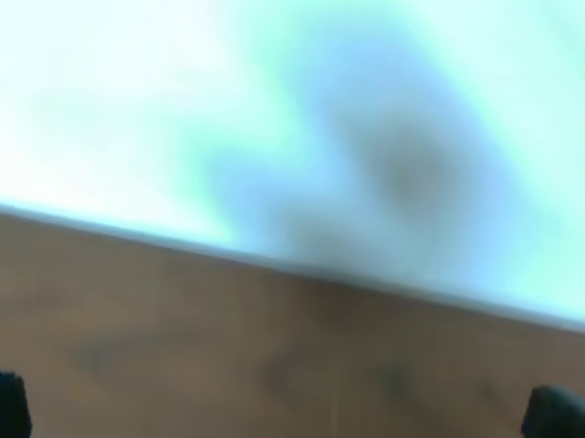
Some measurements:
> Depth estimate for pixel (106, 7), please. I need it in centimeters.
33 centimeters
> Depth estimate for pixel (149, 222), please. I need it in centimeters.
43 centimeters
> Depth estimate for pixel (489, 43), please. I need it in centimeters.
33 centimeters
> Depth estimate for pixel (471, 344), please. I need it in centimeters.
43 centimeters
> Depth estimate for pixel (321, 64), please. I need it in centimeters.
35 centimeters
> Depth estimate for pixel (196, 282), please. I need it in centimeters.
41 centimeters
